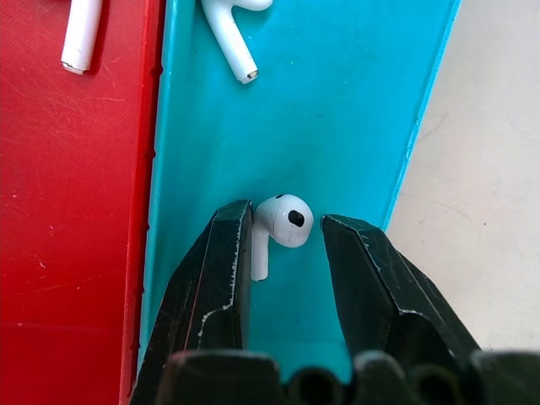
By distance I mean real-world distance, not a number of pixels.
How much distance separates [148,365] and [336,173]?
72 mm

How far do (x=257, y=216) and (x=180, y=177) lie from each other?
25 millimetres

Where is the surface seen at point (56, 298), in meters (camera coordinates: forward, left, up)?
(0.101, 0.064, -0.030)

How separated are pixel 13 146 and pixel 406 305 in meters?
0.101

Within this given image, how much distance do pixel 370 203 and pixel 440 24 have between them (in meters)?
0.055

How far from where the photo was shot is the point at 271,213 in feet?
0.307

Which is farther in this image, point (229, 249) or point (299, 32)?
point (299, 32)

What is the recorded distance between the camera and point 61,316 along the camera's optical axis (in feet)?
0.339

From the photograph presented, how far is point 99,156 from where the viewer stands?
3.53 inches

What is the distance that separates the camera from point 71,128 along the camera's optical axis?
0.285 feet

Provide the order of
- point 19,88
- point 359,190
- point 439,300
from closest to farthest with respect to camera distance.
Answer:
1. point 439,300
2. point 19,88
3. point 359,190

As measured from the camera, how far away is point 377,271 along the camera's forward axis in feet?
0.219

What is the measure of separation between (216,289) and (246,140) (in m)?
0.048

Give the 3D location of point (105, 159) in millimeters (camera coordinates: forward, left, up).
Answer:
(90, 44, 11)

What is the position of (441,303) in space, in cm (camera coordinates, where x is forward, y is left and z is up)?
(6.2, -3.3, -1.9)

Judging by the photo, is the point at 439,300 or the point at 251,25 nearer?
the point at 439,300

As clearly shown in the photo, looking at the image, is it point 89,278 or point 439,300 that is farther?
point 89,278

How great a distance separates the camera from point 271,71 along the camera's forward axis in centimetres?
9.1

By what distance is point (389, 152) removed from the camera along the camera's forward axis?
4.07 inches

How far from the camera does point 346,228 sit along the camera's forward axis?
0.082 m

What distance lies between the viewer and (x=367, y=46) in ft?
0.306

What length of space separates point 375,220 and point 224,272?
6.4 centimetres

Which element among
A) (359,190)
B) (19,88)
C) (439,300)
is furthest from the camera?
(359,190)
